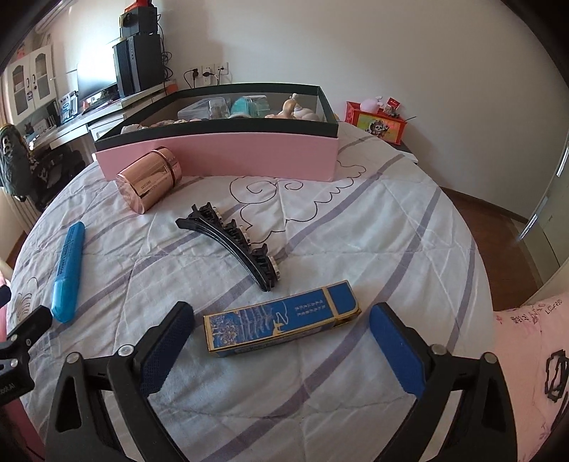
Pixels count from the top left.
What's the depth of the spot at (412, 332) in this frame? The depth is 7.5 cm.
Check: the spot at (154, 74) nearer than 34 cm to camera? No
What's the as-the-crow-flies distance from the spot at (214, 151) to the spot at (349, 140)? Somewhere around 18.6 cm.
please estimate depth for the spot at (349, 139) It's about 27.1 cm away.
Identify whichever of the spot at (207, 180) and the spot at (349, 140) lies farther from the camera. It would be the spot at (349, 140).
